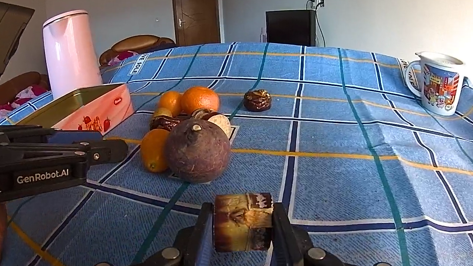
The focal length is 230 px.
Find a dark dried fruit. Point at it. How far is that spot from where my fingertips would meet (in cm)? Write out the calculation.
Where the fingertips would meet: pixel (242, 213), depth ≈ 12.9 cm
Dark dried fruit: pixel (257, 101), depth ≈ 28.5 cm
Ahead = object depth - fingertip depth = 28.5 - 12.9 = 15.6 cm
Right of the fingertips ≈ 2.0 cm
Down from the fingertips ≈ -9.8 cm
Straight-line distance = √(ahead² + right² + down²) = √(15.6² + 2.0² + (-9.8)²) = 18.5 cm
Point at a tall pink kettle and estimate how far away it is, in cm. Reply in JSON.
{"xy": [71, 59], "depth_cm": 36.7}
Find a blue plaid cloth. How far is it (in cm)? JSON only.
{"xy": [382, 178], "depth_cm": 15.9}
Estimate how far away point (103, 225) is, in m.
0.14
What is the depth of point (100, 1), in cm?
296.7
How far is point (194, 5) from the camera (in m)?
3.71
